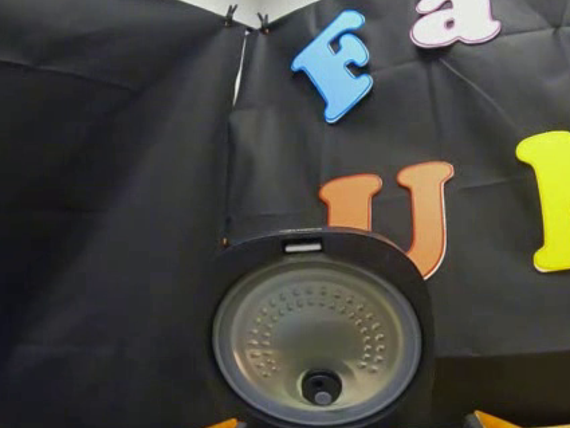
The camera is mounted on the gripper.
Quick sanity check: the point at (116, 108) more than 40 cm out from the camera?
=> Yes.
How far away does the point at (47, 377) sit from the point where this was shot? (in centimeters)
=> About 75.6 cm.
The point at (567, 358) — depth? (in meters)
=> Somewhere near 0.579 m.
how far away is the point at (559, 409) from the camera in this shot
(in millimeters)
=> It's about 578 mm away.
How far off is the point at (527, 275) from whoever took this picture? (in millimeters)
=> Maybe 661 mm.
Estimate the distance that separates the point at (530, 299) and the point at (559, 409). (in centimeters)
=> approx 25.2 cm
